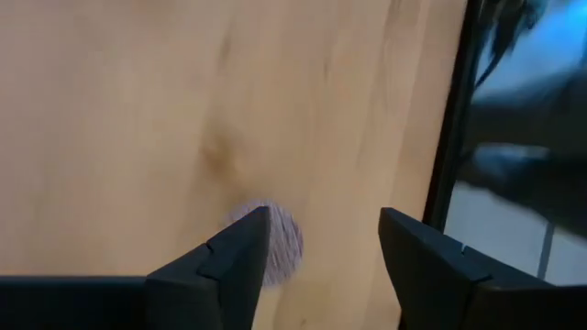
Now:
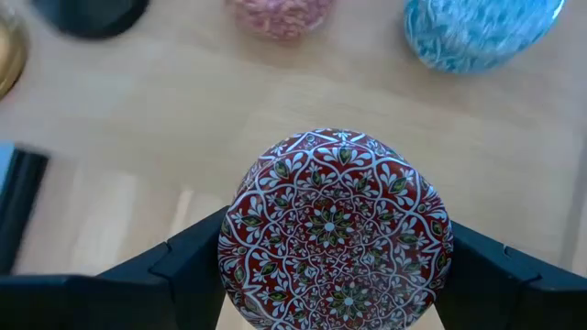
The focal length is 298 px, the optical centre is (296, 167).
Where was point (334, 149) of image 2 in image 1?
moved
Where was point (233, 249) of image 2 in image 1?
moved
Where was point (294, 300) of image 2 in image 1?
out of view
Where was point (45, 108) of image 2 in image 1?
out of view
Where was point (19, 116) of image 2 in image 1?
out of view
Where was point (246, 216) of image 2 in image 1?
moved
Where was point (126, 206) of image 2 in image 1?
out of view
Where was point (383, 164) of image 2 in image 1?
moved
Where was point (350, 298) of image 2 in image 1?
out of view
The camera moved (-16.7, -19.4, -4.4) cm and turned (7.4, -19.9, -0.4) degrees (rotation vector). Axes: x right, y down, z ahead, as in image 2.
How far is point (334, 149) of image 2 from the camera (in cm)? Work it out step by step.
Same point in image 1: it moved, so can't triangulate
Depth ≈ 7.2 cm
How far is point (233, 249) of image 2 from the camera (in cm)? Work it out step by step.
Same point in image 1: it moved, so can't triangulate
Depth ≈ 7.6 cm
